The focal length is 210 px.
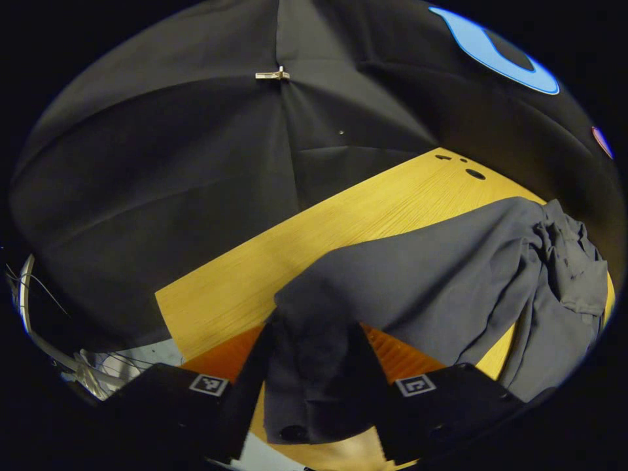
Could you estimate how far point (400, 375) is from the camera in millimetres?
68

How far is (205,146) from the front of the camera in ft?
1.387

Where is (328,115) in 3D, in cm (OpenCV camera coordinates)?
(4.0, -38.6, 50.2)

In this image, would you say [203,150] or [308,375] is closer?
[308,375]

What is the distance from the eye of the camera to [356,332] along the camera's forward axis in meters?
0.131

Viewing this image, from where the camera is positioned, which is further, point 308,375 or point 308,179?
point 308,179

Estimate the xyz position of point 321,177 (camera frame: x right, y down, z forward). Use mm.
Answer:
(23, -199, 613)

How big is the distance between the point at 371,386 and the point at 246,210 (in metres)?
0.573

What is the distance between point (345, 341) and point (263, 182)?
1.700 feet

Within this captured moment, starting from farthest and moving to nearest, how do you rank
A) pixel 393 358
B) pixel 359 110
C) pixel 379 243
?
pixel 359 110 → pixel 379 243 → pixel 393 358

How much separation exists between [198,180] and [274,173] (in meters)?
0.209

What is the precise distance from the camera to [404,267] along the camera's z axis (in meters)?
0.179

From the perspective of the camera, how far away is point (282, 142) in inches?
20.25

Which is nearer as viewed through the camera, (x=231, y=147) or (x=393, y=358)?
(x=393, y=358)

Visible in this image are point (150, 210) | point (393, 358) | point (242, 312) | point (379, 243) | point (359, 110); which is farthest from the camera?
point (359, 110)

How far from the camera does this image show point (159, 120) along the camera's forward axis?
315 mm

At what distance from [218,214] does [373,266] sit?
0.487m

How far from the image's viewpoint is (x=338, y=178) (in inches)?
24.75

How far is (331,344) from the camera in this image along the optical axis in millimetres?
130

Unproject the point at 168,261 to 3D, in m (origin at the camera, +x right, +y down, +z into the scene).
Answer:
(-0.439, 0.087, 0.517)

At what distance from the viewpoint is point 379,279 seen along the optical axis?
6.71 inches

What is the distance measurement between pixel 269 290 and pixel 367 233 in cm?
12.6

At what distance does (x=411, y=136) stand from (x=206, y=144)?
56.4 centimetres
